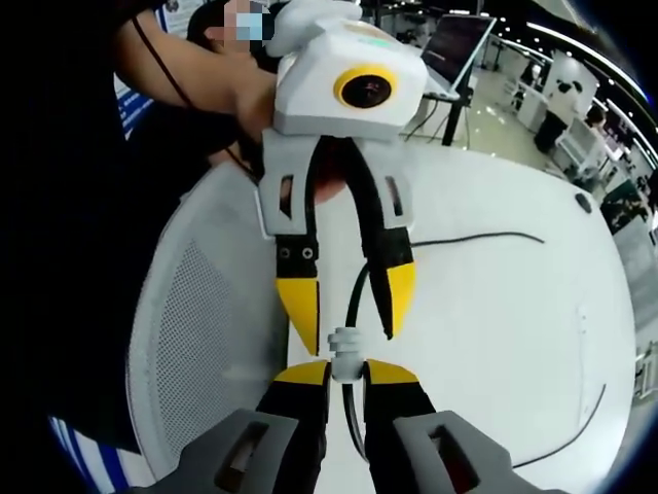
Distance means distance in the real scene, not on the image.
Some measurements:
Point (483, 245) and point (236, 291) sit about 397 millimetres from each other.
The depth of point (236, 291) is 253 millimetres.
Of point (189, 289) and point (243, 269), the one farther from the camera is point (243, 269).
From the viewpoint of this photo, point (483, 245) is 324 millimetres away.
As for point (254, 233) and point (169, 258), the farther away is point (254, 233).
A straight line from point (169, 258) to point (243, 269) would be 103 millimetres long.
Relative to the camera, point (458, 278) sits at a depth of 299 millimetres.
